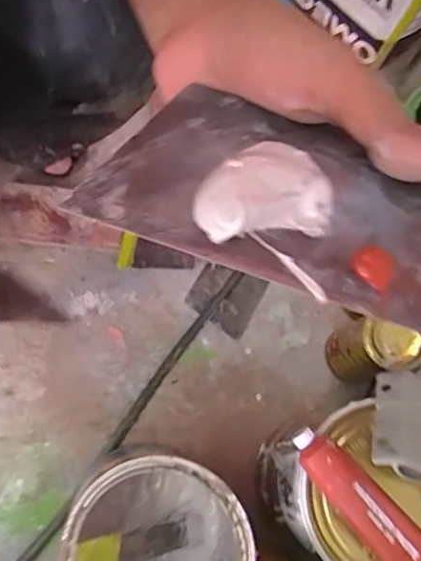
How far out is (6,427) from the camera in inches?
27.06

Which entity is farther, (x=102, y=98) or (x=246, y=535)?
(x=246, y=535)

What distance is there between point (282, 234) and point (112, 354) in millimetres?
537

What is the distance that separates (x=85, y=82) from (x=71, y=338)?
40.5cm

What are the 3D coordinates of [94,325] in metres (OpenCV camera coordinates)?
(-0.148, 0.055, 0.731)

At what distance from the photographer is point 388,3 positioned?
28.00 inches

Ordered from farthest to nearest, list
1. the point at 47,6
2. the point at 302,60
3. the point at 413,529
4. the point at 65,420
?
the point at 65,420, the point at 413,529, the point at 47,6, the point at 302,60

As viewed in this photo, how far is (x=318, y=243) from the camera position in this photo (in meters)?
0.223

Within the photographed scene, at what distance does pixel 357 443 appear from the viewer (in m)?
0.541

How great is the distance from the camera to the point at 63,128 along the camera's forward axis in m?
0.526

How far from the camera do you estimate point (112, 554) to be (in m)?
0.511

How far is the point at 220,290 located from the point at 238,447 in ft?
0.628

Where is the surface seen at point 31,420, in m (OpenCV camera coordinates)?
(-0.215, 0.167, 0.693)

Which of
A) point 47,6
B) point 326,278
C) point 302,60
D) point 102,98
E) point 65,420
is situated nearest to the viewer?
point 326,278

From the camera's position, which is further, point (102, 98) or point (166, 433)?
point (166, 433)

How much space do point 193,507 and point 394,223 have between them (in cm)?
50.1

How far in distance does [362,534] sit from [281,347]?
0.280 metres

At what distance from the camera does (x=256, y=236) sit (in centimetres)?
22.0

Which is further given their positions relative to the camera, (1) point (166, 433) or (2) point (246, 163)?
(1) point (166, 433)

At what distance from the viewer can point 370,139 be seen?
0.242m

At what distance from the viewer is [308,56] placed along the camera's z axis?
0.791ft

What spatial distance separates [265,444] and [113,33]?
0.510m

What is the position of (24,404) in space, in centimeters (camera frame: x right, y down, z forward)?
(-22.6, 14.8, 69.7)
